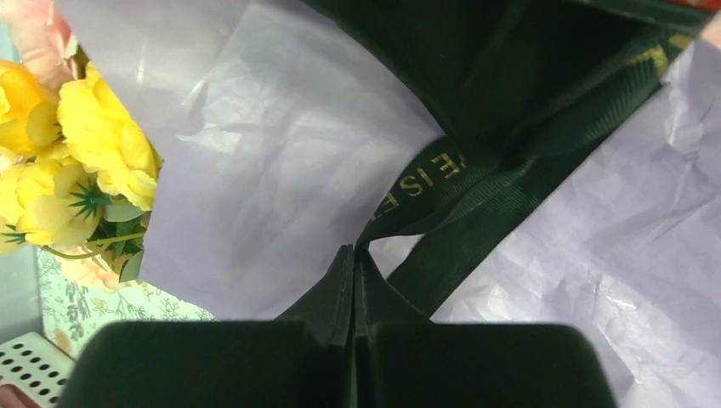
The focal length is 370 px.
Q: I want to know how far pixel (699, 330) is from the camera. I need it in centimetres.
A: Roughly 12 centimetres from the viewpoint.
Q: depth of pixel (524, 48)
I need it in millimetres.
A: 93 millimetres.
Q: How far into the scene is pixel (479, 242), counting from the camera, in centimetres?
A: I'd say 14 centimetres.
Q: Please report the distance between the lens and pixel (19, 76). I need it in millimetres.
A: Approximately 166 millimetres.
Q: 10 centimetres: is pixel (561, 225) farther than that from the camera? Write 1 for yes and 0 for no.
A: 1
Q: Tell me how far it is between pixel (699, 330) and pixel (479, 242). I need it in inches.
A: Around 3 inches, point to point.
